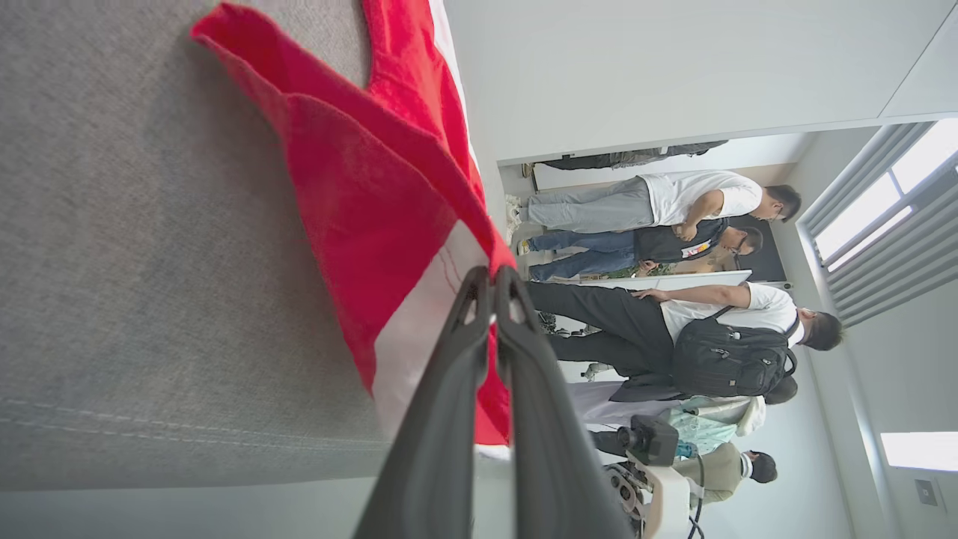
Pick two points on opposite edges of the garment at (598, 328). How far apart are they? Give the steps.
Physical span ≈ 34.4 cm
Opposite edges: (596, 361), (602, 287)
Apparent span = sqrt((602 - 596)^2 + (361 - 287)^2) = 74 px
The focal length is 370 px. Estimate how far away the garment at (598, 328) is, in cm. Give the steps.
Distance from the camera = focal length * physical span / apparent span = 370 * 34.4 / 74 = 172.0 cm
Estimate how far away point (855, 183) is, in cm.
250.9
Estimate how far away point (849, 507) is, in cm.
232.5
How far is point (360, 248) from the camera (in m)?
0.15
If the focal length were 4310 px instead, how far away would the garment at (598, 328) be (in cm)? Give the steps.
Distance from the camera = focal length * physical span / apparent span = 4310 * 34.4 / 74 = 2003.6 cm
